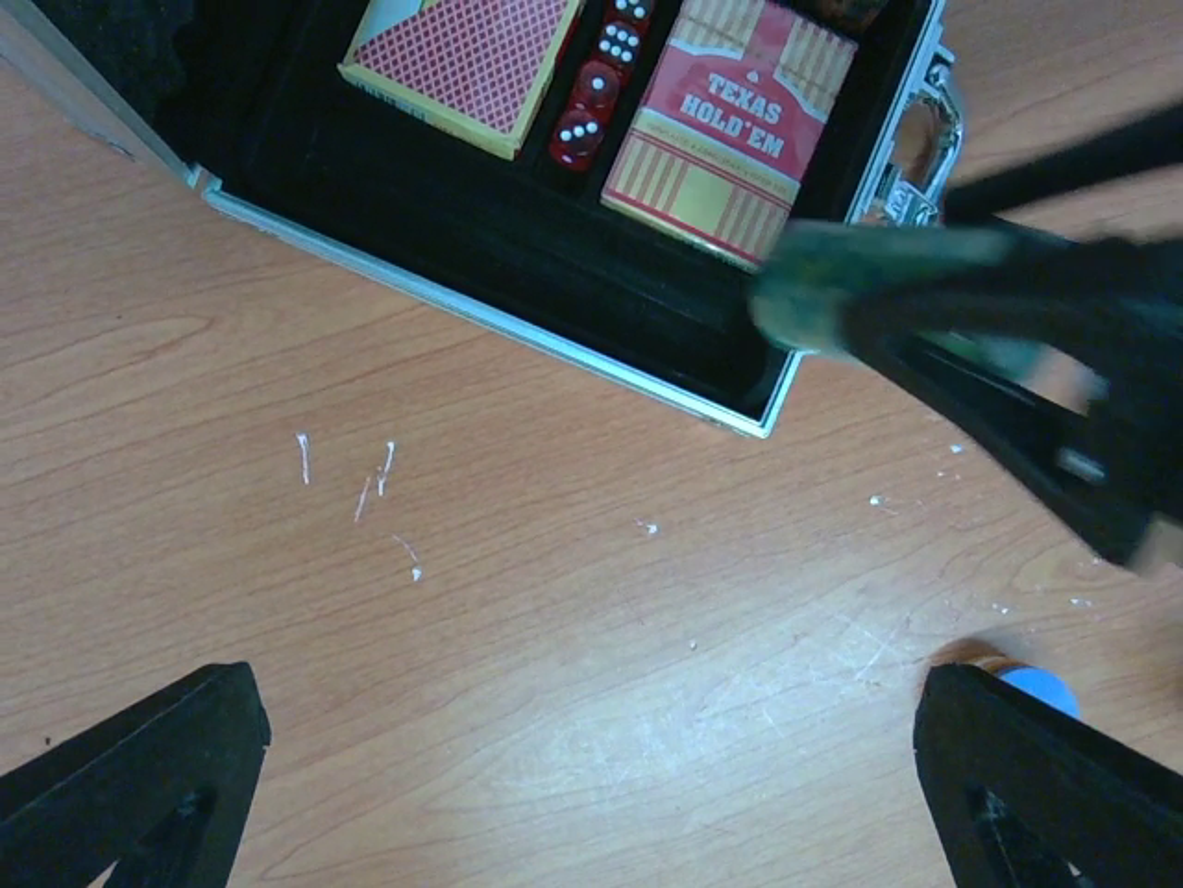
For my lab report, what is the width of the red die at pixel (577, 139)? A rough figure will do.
15 mm
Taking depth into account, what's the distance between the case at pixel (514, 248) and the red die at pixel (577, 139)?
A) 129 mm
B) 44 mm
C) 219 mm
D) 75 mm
B)
